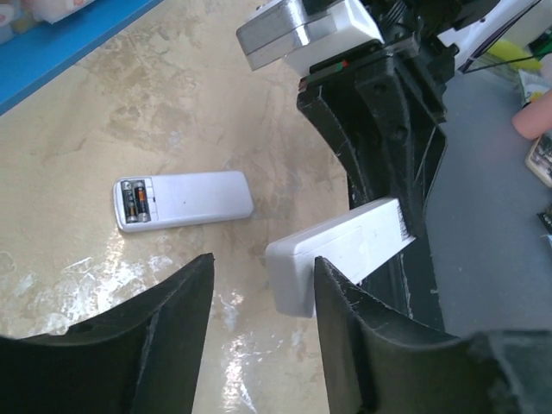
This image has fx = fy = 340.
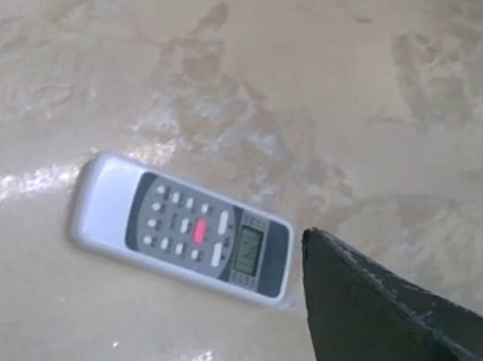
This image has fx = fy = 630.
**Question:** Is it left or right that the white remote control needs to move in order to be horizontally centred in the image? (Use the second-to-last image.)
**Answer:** right

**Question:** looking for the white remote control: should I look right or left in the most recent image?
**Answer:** left

